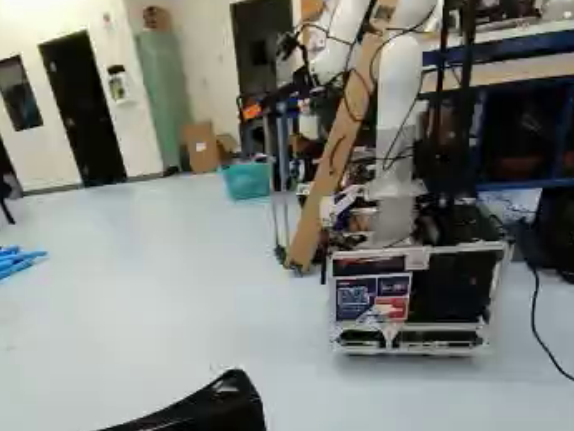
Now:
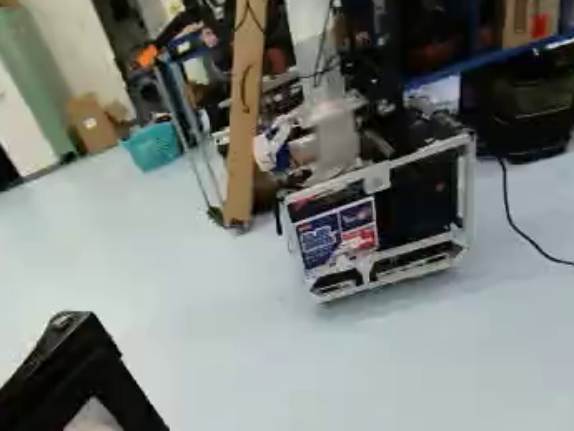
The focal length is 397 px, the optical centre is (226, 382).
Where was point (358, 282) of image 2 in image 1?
[381, 344]
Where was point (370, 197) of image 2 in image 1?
[408, 273]
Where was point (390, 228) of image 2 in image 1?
[421, 305]
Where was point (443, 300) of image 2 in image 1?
[453, 382]
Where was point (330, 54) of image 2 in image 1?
[405, 145]
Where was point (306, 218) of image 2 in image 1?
[348, 276]
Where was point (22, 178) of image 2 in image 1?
[127, 178]
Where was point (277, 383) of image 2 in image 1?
[279, 410]
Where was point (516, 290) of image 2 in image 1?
[523, 392]
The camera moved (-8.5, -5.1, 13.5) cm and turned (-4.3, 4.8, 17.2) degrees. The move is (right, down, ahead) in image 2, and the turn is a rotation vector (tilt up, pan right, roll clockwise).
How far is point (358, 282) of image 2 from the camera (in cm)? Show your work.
Same point in image 1: (381, 344)
Lens distortion: small
Without the rotation = (381, 344) rotated by (4.3, -4.8, -17.2) degrees = (324, 277)
Parallax in x = 324 - 358 = -34 px
Pixels from centre = 324 - 226 = 98 px
Depth = (focal length * move right - pixels from centre * move ahead) / parallax = (397 * (-8.5) - 98 * 13.5) / (-34) = (-3374.5 - 1323) / (-34) = -4697.5 / (-34) = 138.2 cm
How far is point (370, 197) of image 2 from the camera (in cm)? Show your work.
Same point in image 1: (408, 273)
Lens distortion: small
Without the rotation = (408, 273) rotated by (4.3, -4.8, -17.2) degrees = (330, 200)
Parallax in x = 330 - 370 = -40 px
Pixels from centre = 330 - 226 = 104 px
Depth = (focal length * move right - pixels from centre * move ahead) / parallax = (397 * (-8.5) - 104 * 13.5) / (-40) = (-3374.5 - 1404) / (-40) = -4778.5 / (-40) = 119.5 cm
